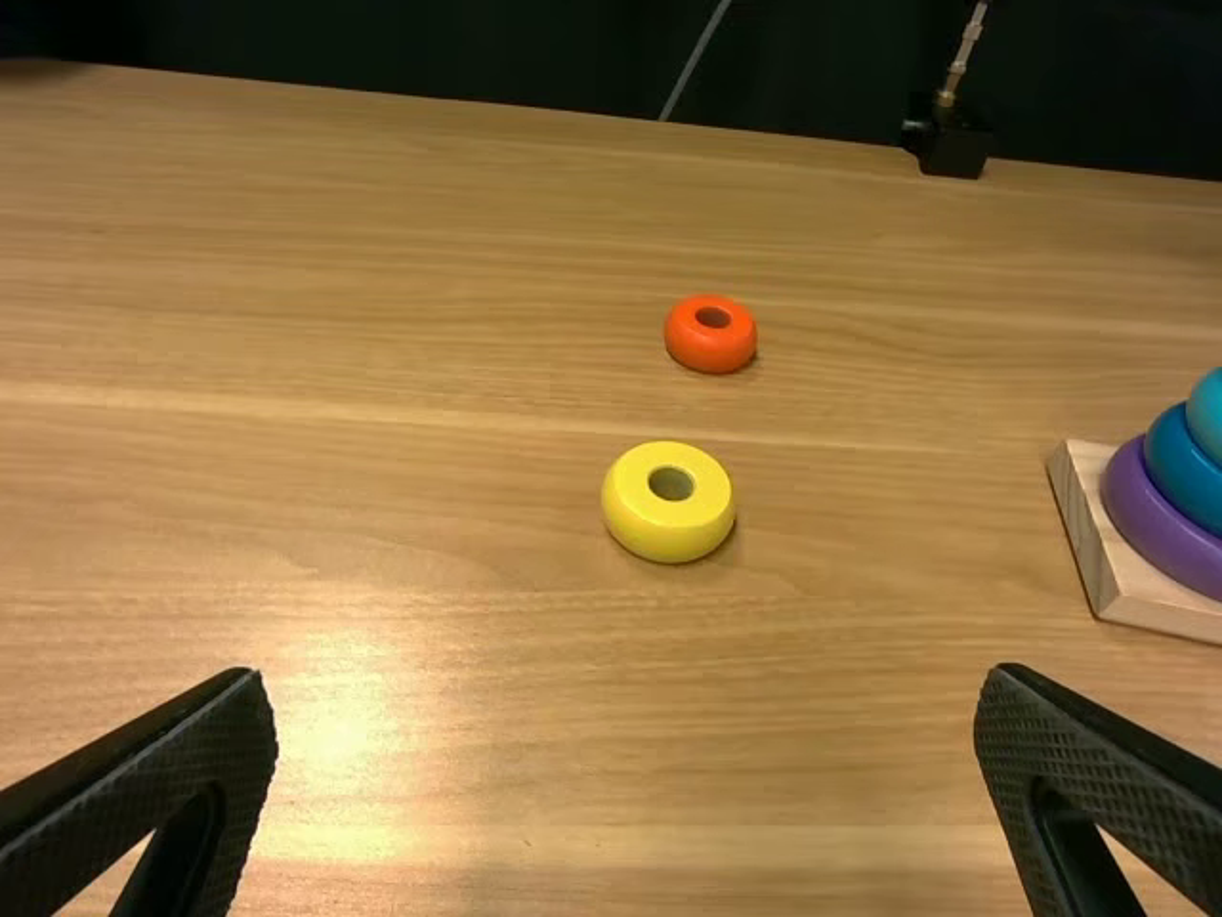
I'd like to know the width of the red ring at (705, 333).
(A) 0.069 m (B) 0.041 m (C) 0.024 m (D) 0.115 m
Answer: B
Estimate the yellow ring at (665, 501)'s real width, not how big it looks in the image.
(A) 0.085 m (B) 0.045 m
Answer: B
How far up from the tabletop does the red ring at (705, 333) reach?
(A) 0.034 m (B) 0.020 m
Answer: B
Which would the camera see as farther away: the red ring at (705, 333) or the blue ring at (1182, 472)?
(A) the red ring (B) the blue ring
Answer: A
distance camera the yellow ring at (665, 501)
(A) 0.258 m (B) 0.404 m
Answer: A
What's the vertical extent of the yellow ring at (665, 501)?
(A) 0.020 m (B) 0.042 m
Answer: A
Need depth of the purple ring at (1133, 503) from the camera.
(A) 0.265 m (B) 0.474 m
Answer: A
